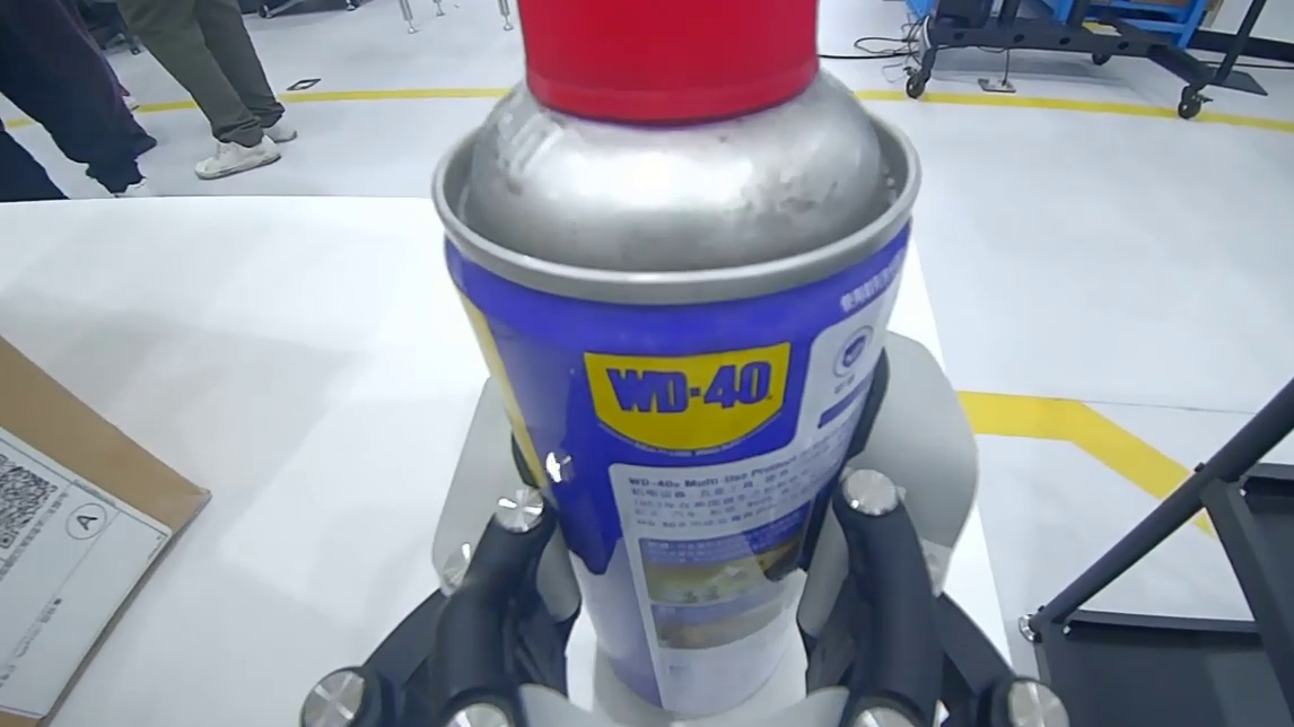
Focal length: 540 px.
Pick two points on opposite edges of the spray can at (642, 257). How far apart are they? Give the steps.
Real span ≈ 5.7 cm
Endpoints: (447, 257), (903, 257)
Span in the image = 903 - 447 = 456 px
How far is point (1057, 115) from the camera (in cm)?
199.3
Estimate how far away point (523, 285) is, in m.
0.06
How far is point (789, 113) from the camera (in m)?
0.06
